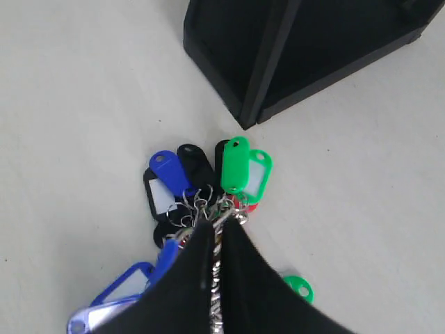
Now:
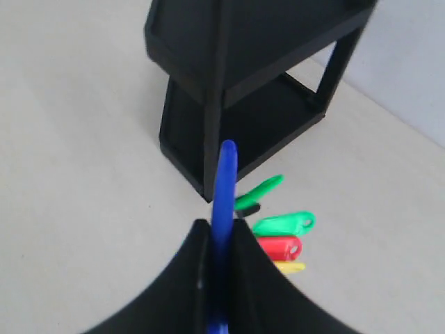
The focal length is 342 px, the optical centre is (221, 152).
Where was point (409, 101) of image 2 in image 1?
out of view
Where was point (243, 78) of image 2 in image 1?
out of view
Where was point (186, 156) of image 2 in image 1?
[222, 55]
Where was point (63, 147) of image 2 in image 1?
[44, 19]
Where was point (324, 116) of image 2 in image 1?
[419, 36]
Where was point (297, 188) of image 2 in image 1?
[375, 129]
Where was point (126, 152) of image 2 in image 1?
[133, 41]
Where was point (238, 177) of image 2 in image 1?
[291, 100]
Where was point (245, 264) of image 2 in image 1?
on the gripper
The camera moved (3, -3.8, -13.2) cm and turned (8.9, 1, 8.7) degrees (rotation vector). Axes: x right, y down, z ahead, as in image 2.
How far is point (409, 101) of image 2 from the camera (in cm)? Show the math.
Same point in image 1: out of view, so can't triangulate
Estimated depth: about 48.2 cm
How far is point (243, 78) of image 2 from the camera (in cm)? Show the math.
Same point in image 1: out of view, so can't triangulate
Estimated depth: about 28.2 cm
